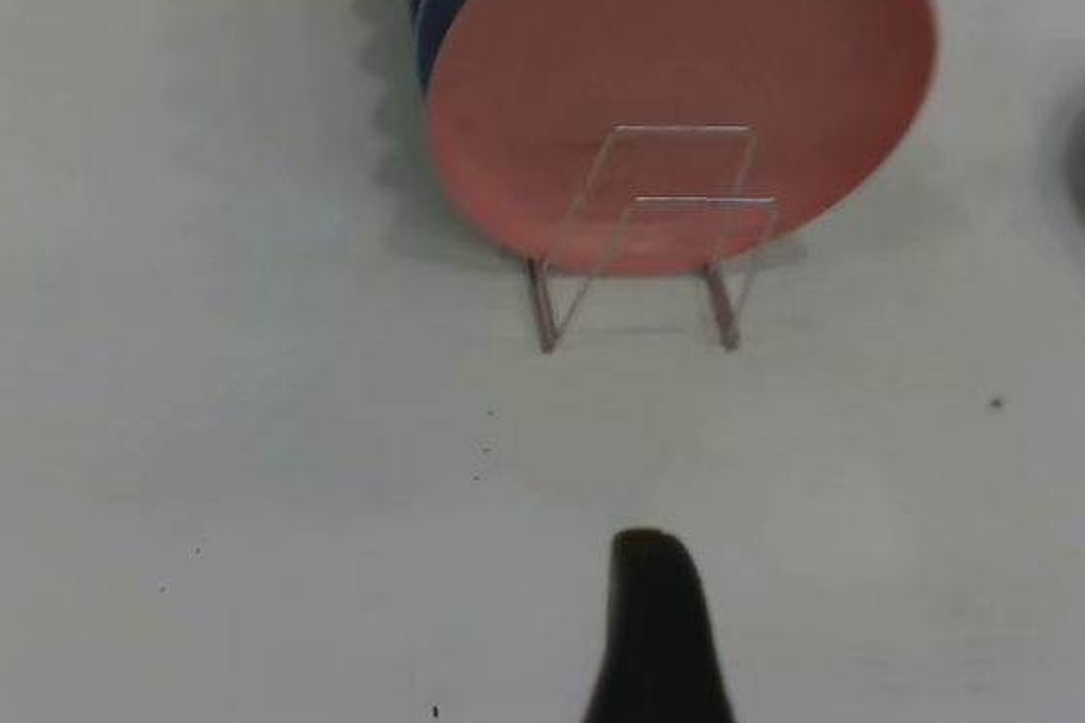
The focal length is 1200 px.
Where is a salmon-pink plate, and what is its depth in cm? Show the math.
Position in the image: (751, 0)
Opposite edges: (428, 111), (932, 17)
Size in the image = √((932 - 428)² + (111 - 17)²) = 513 px
True size ≈ 17.7 cm
Depth = focal length × true size / size in the image = 1200 × 17.7 / 513 = 41.4 cm
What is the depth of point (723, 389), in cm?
48.7
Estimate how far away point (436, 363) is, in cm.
47.5
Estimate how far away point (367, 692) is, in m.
0.405
